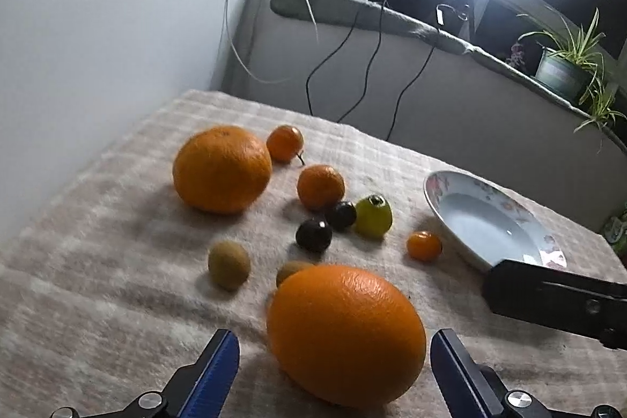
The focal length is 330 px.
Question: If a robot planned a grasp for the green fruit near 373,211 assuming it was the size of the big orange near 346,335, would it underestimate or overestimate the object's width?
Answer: Overestimate.

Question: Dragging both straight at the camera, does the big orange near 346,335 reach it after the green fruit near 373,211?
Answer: No.

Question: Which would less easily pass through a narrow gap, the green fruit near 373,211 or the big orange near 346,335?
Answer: The big orange.

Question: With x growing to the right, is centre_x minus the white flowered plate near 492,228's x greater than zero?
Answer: No.

